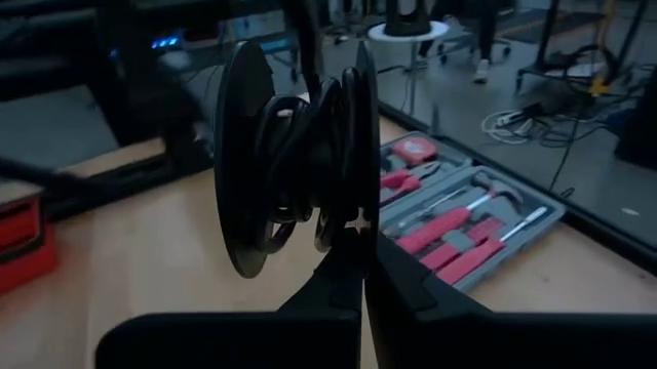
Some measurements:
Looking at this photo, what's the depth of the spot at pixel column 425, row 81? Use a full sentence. The spot at pixel column 425, row 81 has a depth from the camera of 2.94 m.
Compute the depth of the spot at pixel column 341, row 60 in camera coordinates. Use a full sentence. The range from the camera to the spot at pixel column 341, row 60 is 3.30 m.
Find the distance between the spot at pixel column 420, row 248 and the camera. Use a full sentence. In camera coordinates, the spot at pixel column 420, row 248 has a depth of 0.36 m.
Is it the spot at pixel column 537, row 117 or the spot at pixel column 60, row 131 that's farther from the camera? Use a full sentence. Comparing the spot at pixel column 60, row 131 and the spot at pixel column 537, row 117, the more distant object is the spot at pixel column 60, row 131.
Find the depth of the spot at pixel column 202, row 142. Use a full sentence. The spot at pixel column 202, row 142 sits 0.54 m from the camera.
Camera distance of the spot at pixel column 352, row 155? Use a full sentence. The range from the camera to the spot at pixel column 352, row 155 is 0.10 m.
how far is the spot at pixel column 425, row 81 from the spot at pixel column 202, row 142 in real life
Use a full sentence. The straight-line distance between the spot at pixel column 202, row 142 and the spot at pixel column 425, row 81 is 2.75 m.
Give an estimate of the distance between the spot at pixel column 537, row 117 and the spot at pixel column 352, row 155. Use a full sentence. The real-world distance between the spot at pixel column 537, row 117 and the spot at pixel column 352, row 155 is approximately 2.60 m.
